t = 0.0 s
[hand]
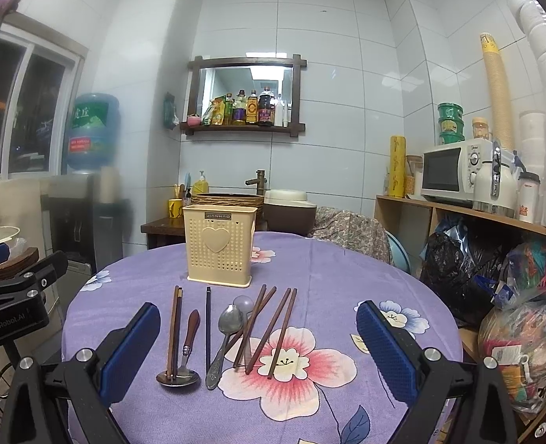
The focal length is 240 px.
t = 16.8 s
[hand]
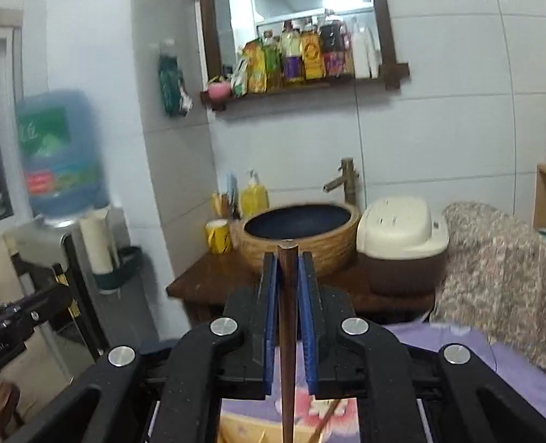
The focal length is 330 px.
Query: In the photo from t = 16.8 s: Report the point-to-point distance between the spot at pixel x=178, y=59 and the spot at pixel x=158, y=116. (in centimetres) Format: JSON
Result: {"answer_cm": 25.5}
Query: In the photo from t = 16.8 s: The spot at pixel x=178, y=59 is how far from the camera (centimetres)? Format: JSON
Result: {"answer_cm": 105.4}
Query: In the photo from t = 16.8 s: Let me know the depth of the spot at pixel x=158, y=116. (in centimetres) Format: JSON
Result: {"answer_cm": 97.6}
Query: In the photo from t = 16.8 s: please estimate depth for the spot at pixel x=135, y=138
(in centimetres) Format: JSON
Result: {"answer_cm": 93.0}
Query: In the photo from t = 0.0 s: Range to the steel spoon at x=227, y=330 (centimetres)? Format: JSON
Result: {"answer_cm": 30.9}
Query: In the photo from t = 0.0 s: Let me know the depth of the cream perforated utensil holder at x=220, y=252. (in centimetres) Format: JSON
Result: {"answer_cm": 45.9}
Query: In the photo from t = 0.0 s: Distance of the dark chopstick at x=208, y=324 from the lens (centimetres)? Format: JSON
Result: {"answer_cm": 32.5}
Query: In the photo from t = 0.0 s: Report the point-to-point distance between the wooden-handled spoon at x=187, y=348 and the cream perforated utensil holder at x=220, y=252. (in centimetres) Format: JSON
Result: {"answer_cm": 22.2}
